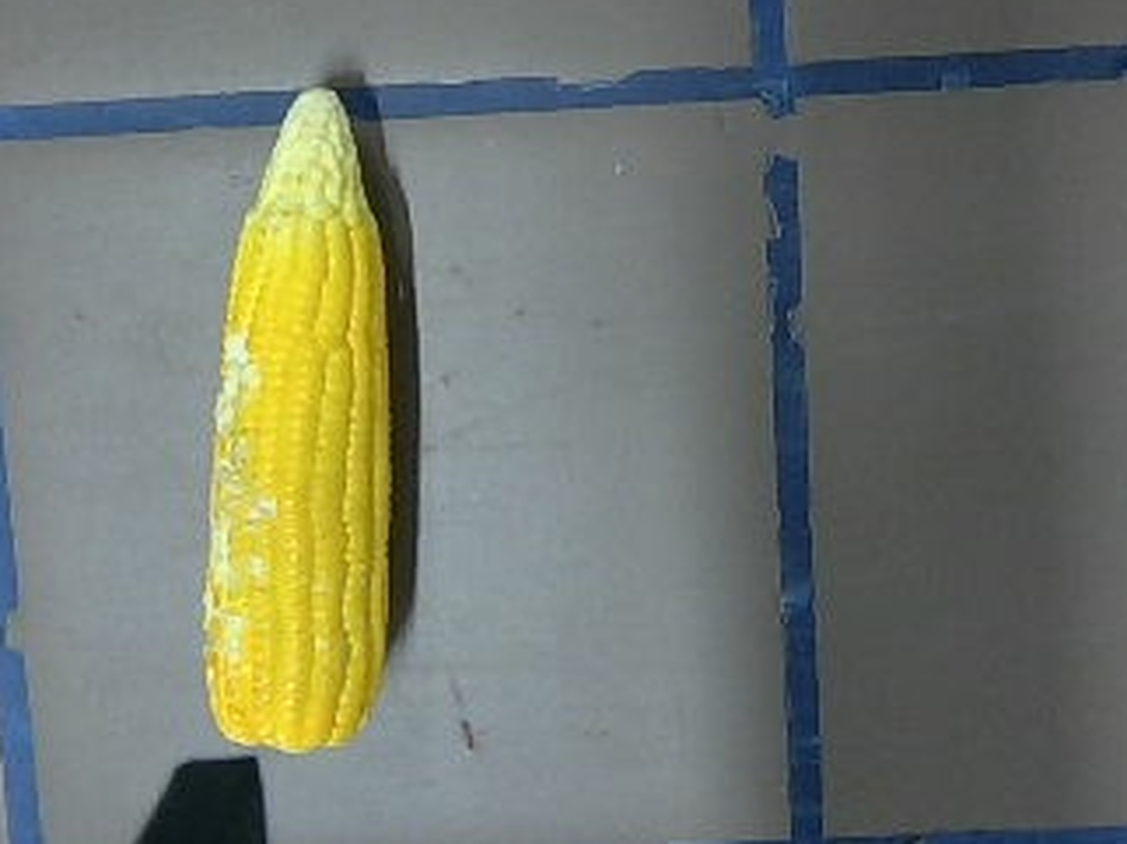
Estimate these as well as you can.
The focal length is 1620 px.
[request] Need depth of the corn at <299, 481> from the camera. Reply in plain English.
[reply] From the lens, the corn at <299, 481> is about 44.3 cm away.
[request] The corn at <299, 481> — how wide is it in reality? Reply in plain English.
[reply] The width of the corn at <299, 481> is 4.7 cm.
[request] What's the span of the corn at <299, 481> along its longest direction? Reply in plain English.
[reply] The longest measurement of the corn at <299, 481> is around 18.3 cm.
